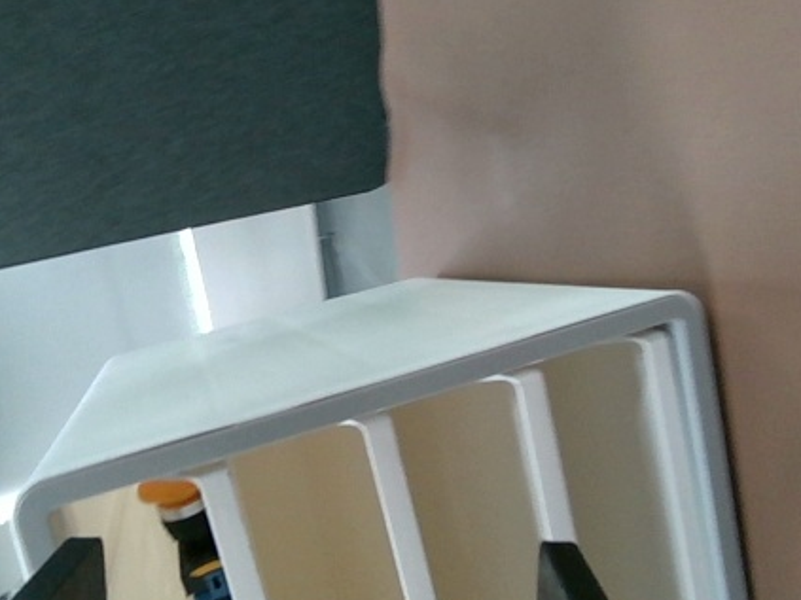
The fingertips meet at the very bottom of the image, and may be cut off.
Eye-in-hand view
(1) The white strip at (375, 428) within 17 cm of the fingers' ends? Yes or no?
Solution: Yes.
